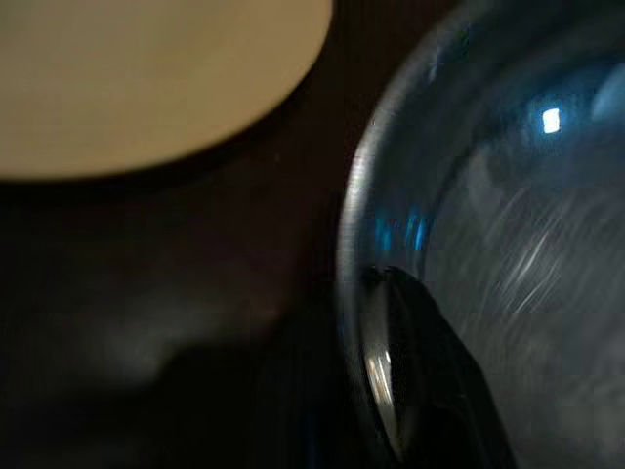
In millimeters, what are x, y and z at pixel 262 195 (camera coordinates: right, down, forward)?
(-17, -12, 135)

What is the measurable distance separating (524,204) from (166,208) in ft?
0.38

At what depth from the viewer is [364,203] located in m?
0.09

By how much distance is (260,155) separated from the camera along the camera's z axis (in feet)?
0.46

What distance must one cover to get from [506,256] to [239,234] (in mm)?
83

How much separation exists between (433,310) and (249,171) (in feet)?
0.26

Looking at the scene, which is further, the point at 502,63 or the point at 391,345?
the point at 502,63

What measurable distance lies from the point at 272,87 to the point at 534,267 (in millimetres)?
102

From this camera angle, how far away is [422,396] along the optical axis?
69 mm

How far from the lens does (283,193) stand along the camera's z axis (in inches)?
5.38

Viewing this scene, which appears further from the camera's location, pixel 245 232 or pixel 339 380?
pixel 245 232

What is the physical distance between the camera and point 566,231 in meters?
0.13

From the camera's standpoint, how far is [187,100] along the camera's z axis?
0.13 meters

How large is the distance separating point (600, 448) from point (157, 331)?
12.6 cm

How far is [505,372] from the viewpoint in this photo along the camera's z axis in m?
0.11

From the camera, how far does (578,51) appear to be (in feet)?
0.42

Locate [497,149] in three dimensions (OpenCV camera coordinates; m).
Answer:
(0.062, -0.027, 0.132)

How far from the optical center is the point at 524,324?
11.7cm

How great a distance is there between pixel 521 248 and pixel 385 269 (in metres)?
0.05

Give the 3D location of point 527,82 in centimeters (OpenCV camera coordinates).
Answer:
(7.0, -4.8, 12.9)
